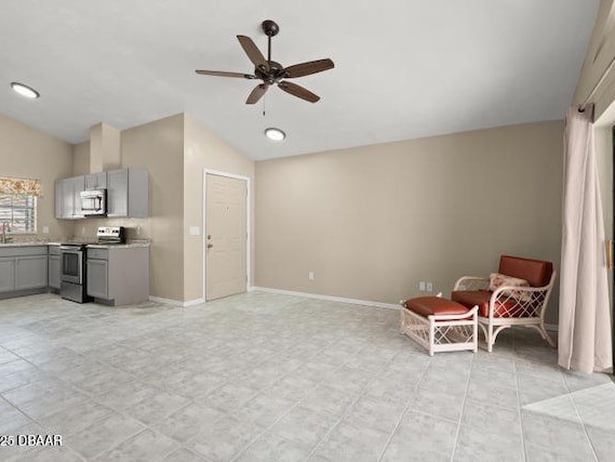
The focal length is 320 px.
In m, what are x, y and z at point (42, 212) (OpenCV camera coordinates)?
(-5.23, -0.36, 6.49)

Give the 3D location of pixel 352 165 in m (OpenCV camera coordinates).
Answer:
(0.75, -1.07, 5.18)

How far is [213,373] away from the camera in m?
2.70

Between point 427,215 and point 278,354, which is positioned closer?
point 278,354

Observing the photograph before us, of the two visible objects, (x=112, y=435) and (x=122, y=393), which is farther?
(x=122, y=393)

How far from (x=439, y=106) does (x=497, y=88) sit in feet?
2.11

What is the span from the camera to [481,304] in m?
3.21

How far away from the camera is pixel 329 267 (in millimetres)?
5444

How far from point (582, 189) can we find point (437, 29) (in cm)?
188

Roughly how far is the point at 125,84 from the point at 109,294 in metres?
3.03

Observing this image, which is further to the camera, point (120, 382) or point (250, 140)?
point (250, 140)

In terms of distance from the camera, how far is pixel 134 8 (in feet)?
10.0

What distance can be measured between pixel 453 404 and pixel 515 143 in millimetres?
3359

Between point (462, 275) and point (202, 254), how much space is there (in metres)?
3.97

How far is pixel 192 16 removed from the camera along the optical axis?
3.06 metres

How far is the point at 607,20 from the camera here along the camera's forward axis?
87.9 inches

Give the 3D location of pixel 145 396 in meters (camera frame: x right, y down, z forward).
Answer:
(-1.16, 1.19, 2.34)

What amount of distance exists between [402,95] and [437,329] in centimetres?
268

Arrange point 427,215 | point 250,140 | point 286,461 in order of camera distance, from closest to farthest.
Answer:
point 286,461 < point 427,215 < point 250,140

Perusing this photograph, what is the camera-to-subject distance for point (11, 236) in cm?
609

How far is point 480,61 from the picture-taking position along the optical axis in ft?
10.1

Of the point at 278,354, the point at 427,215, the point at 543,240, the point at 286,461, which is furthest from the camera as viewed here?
the point at 427,215

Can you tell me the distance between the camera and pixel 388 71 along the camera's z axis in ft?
11.2
